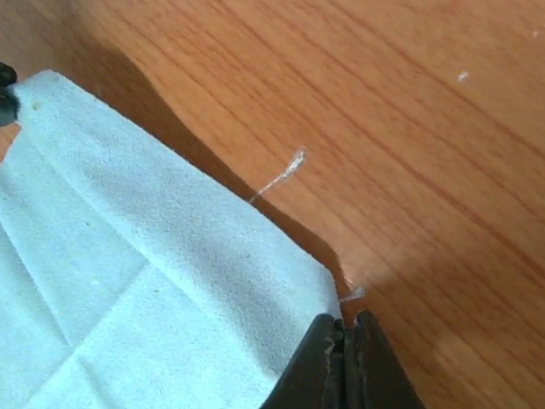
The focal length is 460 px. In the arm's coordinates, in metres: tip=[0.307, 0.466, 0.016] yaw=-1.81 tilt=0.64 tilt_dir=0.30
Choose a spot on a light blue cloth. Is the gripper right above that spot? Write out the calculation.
Light blue cloth: at (141, 307)
Where the gripper would land: (349, 325)
Offset right in the picture ≈ -0.057 m
Offset up in the picture ≈ 0.001 m
Picture right, in the arm's axes = (cos(yaw), sin(yaw)) = (cos(-1.81), sin(-1.81)) = (-0.237, -0.972)
Picture up, in the arm's axes = (-sin(yaw), cos(yaw)) = (0.972, -0.237)
Move = offset right × picture right + offset up × picture up = -0.057 × (-0.237, -0.972) + 0.001 × (0.972, -0.237) = (0.014, 0.055) m
New position = tip + move = (0.307, 0.466) + (0.014, 0.055) = (0.321, 0.521) m
Length of the move = √(0.014² + 0.055²) = 0.057 m
Lined up (within 0.02 m)? 0.057 ≥ 0.02, so no
